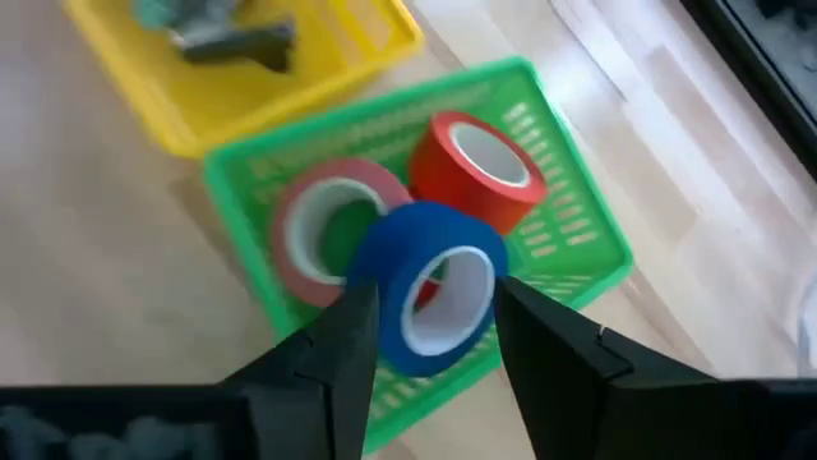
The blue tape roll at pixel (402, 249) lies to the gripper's left.
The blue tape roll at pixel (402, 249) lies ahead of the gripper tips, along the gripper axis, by 2.4 cm.
